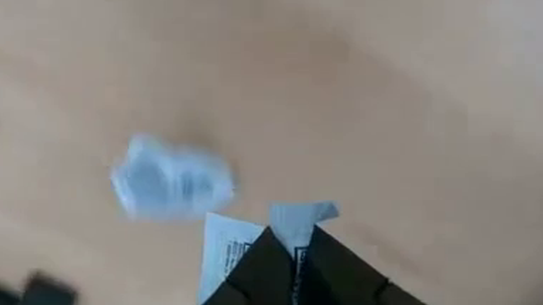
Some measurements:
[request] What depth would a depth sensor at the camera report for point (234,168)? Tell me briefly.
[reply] 17.8 centimeters.
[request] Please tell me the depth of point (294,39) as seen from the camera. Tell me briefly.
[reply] Estimated at 15.4 centimeters.
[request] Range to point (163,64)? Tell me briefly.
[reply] Depth: 16.0 centimeters.
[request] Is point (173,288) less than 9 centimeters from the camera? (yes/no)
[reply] no
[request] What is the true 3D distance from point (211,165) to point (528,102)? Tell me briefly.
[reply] roughly 11.3 centimeters
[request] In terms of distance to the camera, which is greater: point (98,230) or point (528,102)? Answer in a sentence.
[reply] Point (98,230) sits farther back.
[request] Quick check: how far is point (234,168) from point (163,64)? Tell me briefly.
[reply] Best guess: 4.7 centimeters.
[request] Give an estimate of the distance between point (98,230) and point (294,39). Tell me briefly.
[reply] Somewhere around 11.7 centimeters.
